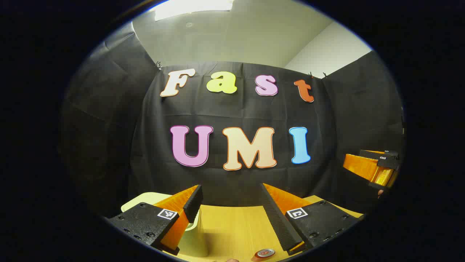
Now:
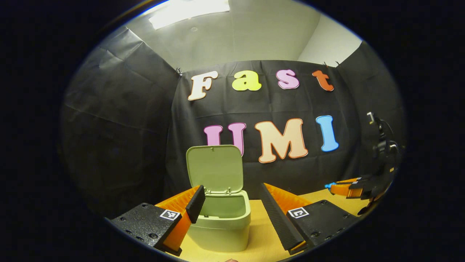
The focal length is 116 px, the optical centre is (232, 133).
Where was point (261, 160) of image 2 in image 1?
[225, 167]
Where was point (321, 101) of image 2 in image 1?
[298, 112]
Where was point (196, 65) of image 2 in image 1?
[177, 61]
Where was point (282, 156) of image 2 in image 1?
[249, 165]
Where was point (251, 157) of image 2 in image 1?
[216, 162]
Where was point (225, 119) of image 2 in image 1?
[192, 120]
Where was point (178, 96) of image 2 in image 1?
[151, 91]
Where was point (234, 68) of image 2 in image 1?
[213, 68]
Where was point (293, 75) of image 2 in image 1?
[273, 81]
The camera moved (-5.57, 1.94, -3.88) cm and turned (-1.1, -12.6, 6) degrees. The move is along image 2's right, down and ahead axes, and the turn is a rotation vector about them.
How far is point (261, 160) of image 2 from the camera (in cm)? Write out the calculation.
Match in image 1: (225, 167)
Lens distortion: too large to triangulate
Depth ≈ 70.9 cm
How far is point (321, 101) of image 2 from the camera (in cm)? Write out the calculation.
Match in image 1: (298, 112)
Lens distortion: too large to triangulate
Depth ≈ 66.7 cm
